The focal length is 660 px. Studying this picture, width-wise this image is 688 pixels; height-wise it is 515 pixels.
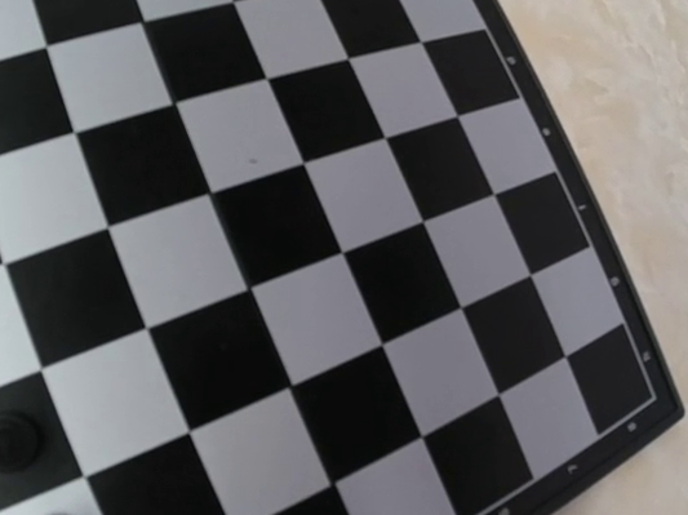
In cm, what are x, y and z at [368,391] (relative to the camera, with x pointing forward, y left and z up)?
(19.9, -0.7, -4.1)

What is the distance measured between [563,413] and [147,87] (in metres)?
0.177

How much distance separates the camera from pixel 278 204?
0.203m

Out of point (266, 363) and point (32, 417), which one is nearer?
point (32, 417)

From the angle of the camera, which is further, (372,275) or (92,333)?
(372,275)

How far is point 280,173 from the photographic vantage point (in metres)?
0.206

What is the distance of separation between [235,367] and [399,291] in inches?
2.28

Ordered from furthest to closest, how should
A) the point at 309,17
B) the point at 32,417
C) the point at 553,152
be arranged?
1. the point at 553,152
2. the point at 309,17
3. the point at 32,417

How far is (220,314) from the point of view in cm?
19.0

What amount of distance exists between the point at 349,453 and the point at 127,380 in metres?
0.068

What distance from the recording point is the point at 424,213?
0.721ft

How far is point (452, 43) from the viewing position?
0.242 metres

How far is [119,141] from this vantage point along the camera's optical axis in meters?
0.192

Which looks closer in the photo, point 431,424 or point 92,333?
point 92,333

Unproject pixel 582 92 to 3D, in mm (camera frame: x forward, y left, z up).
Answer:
(282, -107, 74)

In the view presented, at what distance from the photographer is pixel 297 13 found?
223 mm

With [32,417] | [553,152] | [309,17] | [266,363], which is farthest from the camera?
[553,152]

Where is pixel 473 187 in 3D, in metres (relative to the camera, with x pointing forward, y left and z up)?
(0.229, -0.045, 0.025)

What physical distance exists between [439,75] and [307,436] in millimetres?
136

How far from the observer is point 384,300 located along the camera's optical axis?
0.681 ft

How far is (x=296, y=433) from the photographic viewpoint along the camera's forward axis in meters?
0.189

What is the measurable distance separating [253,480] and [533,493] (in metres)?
0.095

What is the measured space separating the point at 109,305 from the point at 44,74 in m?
0.075
